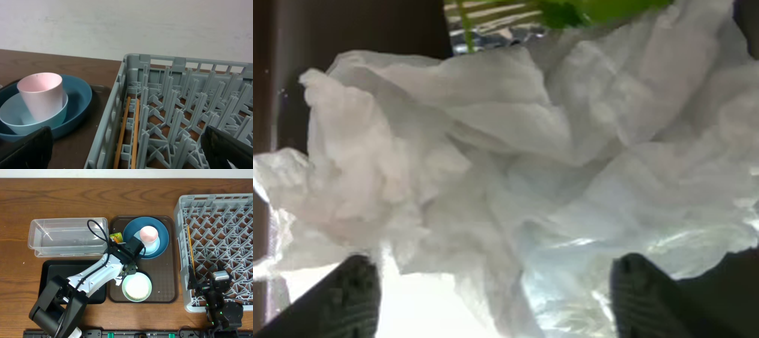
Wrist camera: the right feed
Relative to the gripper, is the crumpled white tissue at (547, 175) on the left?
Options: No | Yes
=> No
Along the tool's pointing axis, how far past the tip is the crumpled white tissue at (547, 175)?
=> 0.6 centimeters
